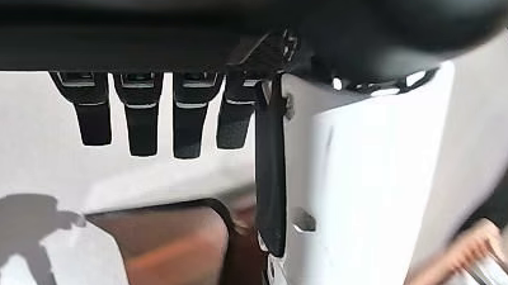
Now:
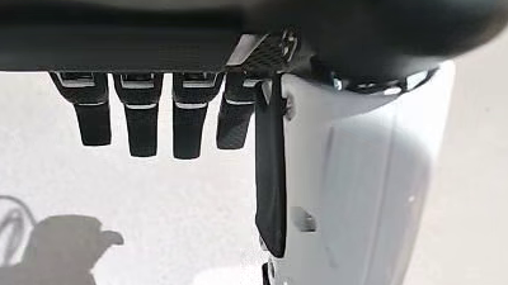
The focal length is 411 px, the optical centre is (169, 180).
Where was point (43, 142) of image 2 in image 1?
out of view
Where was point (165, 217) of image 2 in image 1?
[41, 136]
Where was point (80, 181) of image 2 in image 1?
out of view
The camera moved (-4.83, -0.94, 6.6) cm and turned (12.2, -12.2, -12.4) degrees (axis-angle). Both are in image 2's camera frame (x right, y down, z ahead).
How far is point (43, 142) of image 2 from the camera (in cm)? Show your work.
Match in image 1: out of view, so can't triangulate
Estimated depth ≈ 58.3 cm
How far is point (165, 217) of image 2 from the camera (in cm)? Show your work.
Match in image 1: (41, 136)
Lens distortion: small
With the camera's turn undone = (41, 136) rotated by (-12.2, 12.2, 12.4) degrees = (135, 207)
Shift in x = 135 − 165 = -30 px
Pixels from centre = 135 − 169 = -34 px
Depth = (focal length × move right − pixels from centre × move ahead) / shift = (411 × (-4.83) − (-34) × 6.6) / (-30) = (-1985.13 − (-224.4)) / (-30) = -1760.73 / (-30) = 58.7 cm
